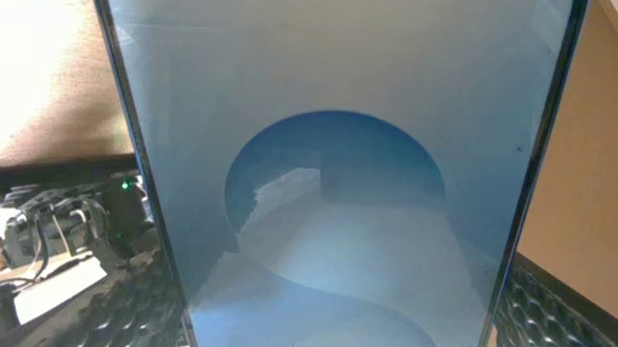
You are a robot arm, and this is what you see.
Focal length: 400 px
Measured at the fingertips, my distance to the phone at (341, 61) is 2.2 inches.
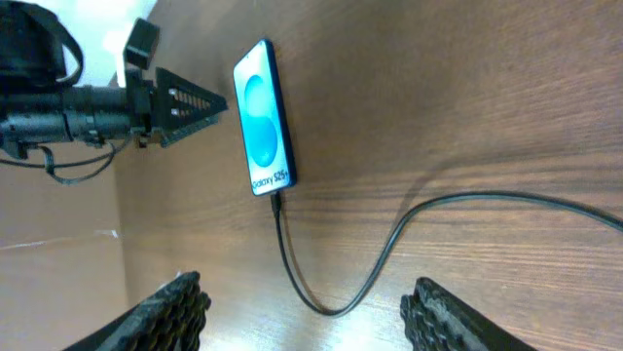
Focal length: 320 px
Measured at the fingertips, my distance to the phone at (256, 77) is 11.6 inches.
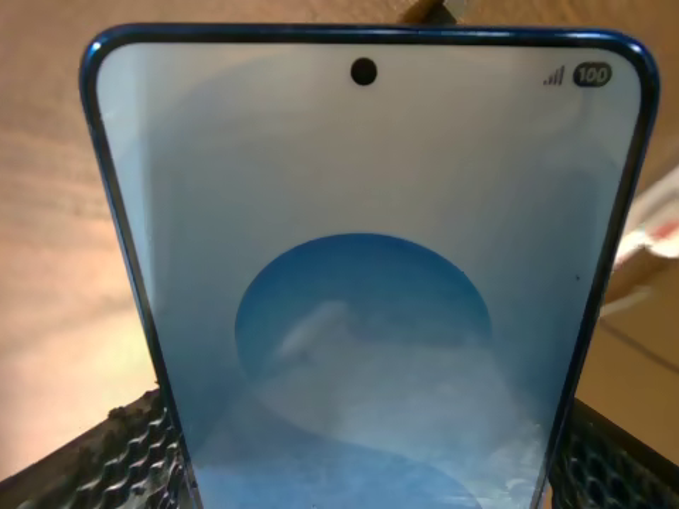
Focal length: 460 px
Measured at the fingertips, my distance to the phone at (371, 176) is 2.1 inches.
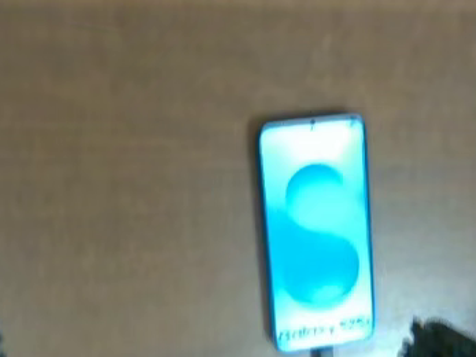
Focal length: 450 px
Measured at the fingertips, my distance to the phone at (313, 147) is 8.6 inches.
